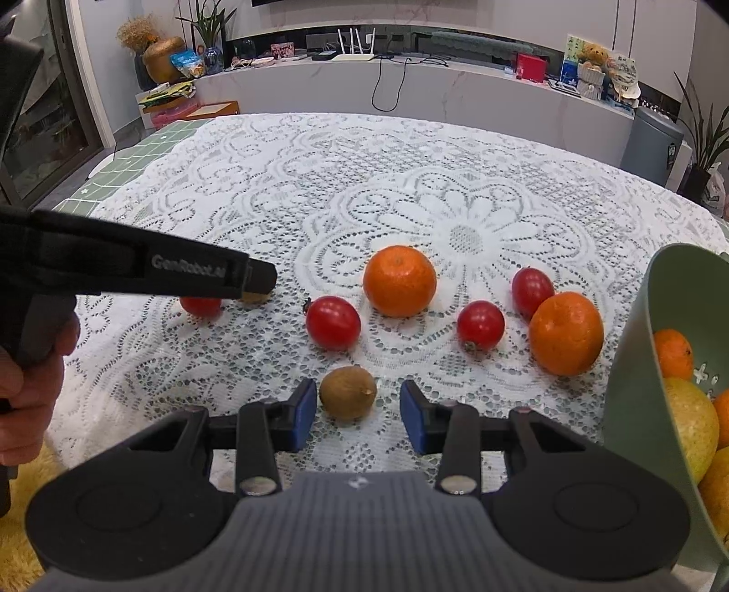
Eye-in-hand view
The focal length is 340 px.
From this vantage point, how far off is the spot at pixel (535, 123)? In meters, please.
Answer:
1.278 meters.
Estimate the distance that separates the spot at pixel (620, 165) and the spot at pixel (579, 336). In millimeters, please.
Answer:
1666 millimeters.
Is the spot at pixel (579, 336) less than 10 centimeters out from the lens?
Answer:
No.
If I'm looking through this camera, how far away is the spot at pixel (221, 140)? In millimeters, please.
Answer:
441 millimeters.
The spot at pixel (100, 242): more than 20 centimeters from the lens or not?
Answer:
No.
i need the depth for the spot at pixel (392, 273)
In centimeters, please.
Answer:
19.4 centimeters.
